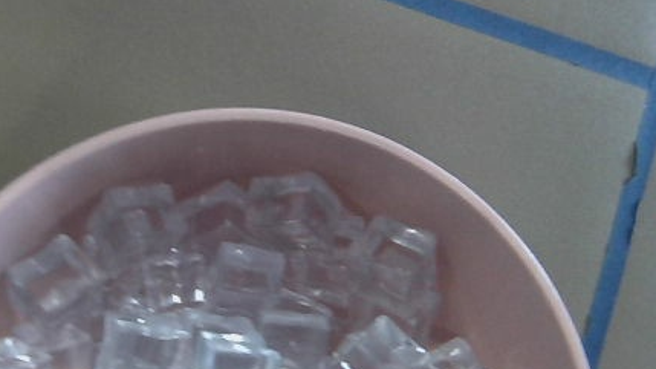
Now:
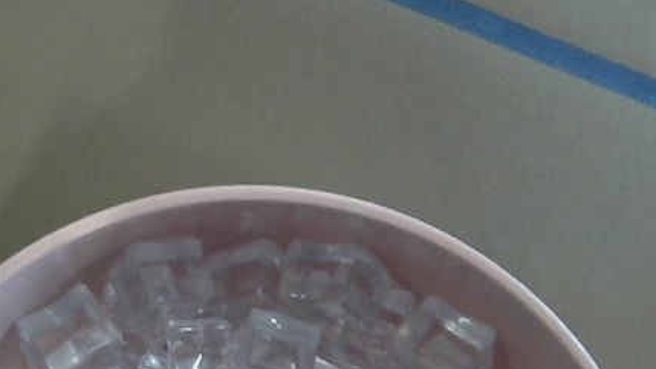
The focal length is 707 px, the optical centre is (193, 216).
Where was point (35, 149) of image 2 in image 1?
[6, 128]
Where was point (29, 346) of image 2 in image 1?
[18, 291]
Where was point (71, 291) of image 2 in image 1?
[53, 242]
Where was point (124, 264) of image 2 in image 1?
[102, 209]
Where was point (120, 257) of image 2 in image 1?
[97, 203]
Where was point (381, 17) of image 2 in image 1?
out of view
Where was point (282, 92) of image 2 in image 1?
[229, 63]
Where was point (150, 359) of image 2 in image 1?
[131, 300]
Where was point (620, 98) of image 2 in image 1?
[523, 51]
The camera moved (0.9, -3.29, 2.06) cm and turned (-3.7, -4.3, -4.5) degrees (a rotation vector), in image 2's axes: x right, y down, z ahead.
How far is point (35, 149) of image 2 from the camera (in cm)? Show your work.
In image 1: (6, 128)
Lens distortion: small
Without the rotation = (6, 128) rotated by (3.7, 4.3, 4.5) degrees = (69, 71)
Disparity in y = 71 - 149 = -78 px
Pixels from centre = 71 - 216 = -145 px
Depth = (focal length * move down - pixels from centre * move ahead) / disparity = (707 * (-3.29) - (-145) * 2.06) / (-78) = (-2326.03 - (-298.7)) / (-78) = -2027.33 / (-78) = 26.0 cm
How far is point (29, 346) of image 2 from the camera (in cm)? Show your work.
In image 1: (18, 291)
Lens distortion: small
Without the rotation = (18, 291) rotated by (3.7, 4.3, 4.5) degrees = (71, 233)
Disparity in y = 233 - 346 = -113 px
Pixels from centre = 233 - 216 = 17 px
Depth = (focal length * move down - pixels from centre * move ahead) / disparity = (707 * (-3.29) - 17 * 2.06) / (-113) = (-2326.03 - 35.02) / (-113) = -2361.05 / (-113) = 20.9 cm
